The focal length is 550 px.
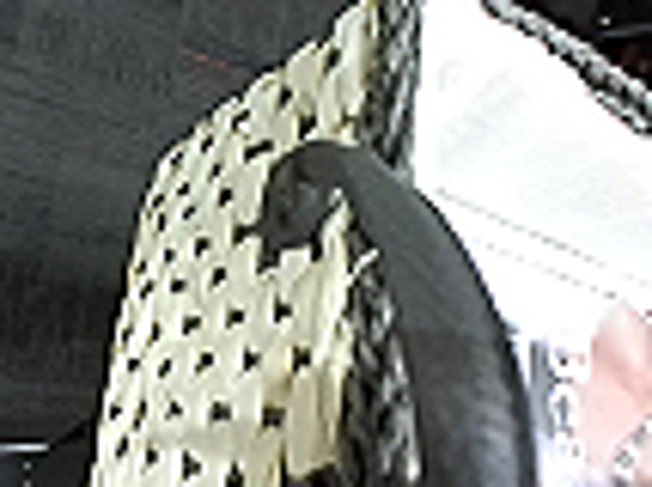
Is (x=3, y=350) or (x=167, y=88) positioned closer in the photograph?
(x=3, y=350)

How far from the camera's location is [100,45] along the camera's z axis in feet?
2.822

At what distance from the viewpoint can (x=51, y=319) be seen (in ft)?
2.363

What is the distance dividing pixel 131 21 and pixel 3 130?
30.3cm

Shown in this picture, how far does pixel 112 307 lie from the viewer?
77.5 centimetres

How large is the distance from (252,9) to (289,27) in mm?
88

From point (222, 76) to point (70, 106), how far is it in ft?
0.966

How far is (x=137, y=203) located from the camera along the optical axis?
837 mm

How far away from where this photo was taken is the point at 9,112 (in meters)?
0.748

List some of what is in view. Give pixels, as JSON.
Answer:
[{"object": "basket", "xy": [216, 386]}]

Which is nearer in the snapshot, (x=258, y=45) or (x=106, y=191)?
(x=106, y=191)

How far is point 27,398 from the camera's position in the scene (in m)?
0.679

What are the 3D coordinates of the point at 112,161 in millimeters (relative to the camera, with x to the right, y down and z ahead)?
(-335, -130, 829)

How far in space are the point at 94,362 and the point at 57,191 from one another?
256 mm

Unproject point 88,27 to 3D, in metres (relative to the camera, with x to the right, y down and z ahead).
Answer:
(-0.385, -0.352, 0.854)

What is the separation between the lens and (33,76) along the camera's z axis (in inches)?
30.76

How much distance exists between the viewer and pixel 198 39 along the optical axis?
0.983 m

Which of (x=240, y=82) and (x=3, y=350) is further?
(x=240, y=82)
